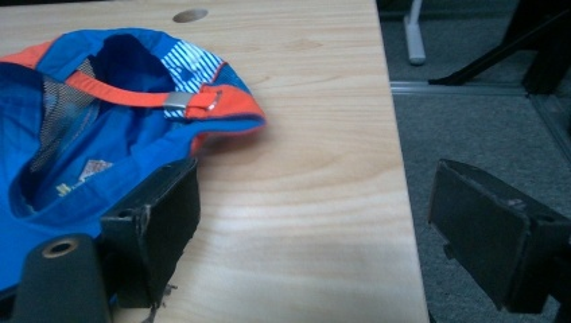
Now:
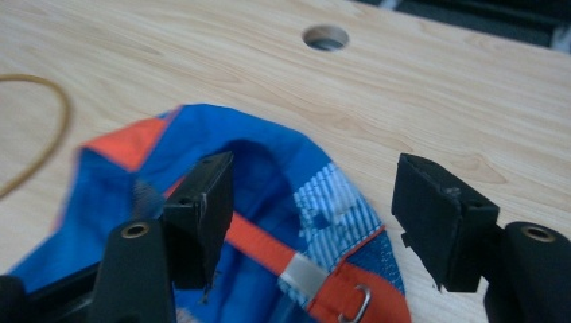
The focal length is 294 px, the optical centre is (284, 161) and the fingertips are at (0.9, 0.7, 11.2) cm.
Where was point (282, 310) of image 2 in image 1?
[172, 128]
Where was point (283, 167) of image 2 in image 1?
[151, 49]
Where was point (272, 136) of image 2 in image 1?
[136, 31]
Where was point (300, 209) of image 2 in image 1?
[168, 68]
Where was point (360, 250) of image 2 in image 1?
[216, 81]
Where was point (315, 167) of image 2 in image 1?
[172, 43]
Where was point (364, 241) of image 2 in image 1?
[216, 74]
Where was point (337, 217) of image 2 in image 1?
[193, 65]
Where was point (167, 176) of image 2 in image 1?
[65, 70]
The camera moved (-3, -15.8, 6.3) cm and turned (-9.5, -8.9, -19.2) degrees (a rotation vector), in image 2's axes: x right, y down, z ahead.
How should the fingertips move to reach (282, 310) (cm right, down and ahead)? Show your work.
Same point in image 1: (172, 128)
Lens distortion: small
Without the rotation = (172, 128) rotated by (9.5, 8.9, 19.2) degrees = (242, 53)
Shift in y = 53 − 310 = -257 px
Pixels from centre = 53 − 161 = -108 px
Depth = (focal length × move down − pixels from centre × move ahead) ÷ shift = (294 × (-15.8) − (-108) × 6.3) ÷ (-257) = (-4645.2 − (-680.4)) ÷ (-257) = -3964.8 ÷ (-257) = 15.4 cm
Right of the camera = (x − centre x) × depth ÷ focal length = (282 − 284) × 15.4 ÷ 294 = -0.1 cm
Down from the camera = (y − centre y) × depth ÷ focal length = (310 − 161) × 15.4 ÷ 294 = 7.8 cm
Offset = (right, down, depth) − fingertips = (-0.1, 7.8, 15.4) − (0.9, 0.7, 11.2) = (-1.0, 7.1, 4.2) cm
Is that point where the fingertips would close? no
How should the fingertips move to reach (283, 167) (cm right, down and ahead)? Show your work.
Same point in image 1: (151, 49)
Lens distortion: small
Without the rotation = (151, 49) rotated by (9.5, 8.9, 19.2) degrees = (246, -36)
Shift in y = -36 − 167 = -203 px
Pixels from centre = -36 − 161 = -197 px
Depth = (focal length × move down − pixels from centre × move ahead) ÷ shift = (294 × (-15.8) − (-197) × 6.3) ÷ (-203) = (-4645.2 − (-1241.1)) ÷ (-203) = -3404.1 ÷ (-203) = 16.8 cm
Right of the camera = (x − centre x) × depth ÷ focal length = (283 − 284) × 16.8 ÷ 294 = -0.1 cm
Down from the camera = (y − centre y) × depth ÷ focal length = (167 − 161) × 16.8 ÷ 294 = 0.3 cm
Offset = (right, down, depth) − fingertips = (-0.1, 0.3, 16.8) − (0.9, 0.7, 11.2) = (-1.0, -0.4, 5.6) cm
Is that point where the fingertips would close? no
